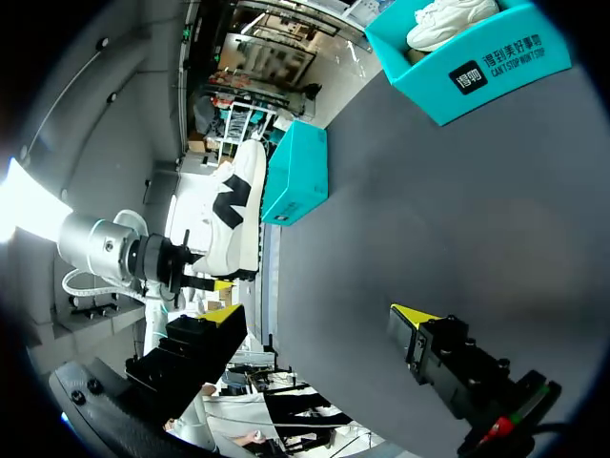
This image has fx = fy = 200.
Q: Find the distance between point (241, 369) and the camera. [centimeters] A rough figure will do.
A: 212
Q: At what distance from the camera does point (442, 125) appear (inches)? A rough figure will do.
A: 11
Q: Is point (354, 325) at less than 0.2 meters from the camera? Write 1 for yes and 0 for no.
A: 0
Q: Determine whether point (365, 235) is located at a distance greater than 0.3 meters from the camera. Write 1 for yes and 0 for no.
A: 1
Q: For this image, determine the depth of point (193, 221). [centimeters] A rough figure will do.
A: 423
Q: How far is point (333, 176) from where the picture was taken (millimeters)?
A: 626
